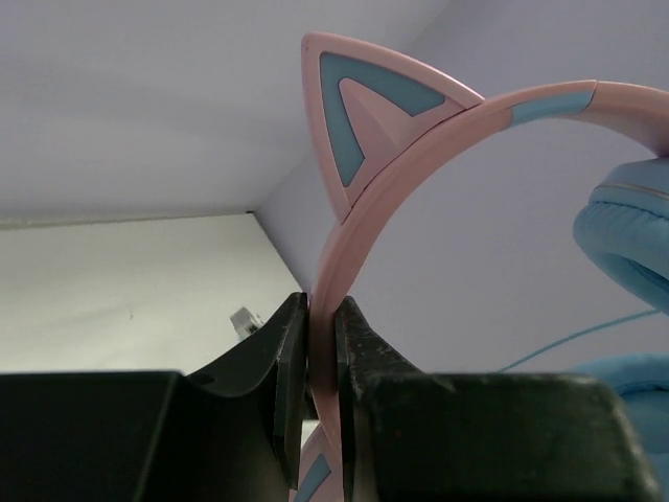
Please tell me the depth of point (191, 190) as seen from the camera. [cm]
Estimated at 86.0 centimetres.
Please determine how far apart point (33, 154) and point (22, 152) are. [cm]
1.3 centimetres
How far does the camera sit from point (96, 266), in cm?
Maybe 68.6 centimetres.
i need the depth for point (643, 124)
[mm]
Close to 124 millimetres.
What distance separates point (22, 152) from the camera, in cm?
It's about 54.1 centimetres away.
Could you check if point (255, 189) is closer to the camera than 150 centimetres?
yes
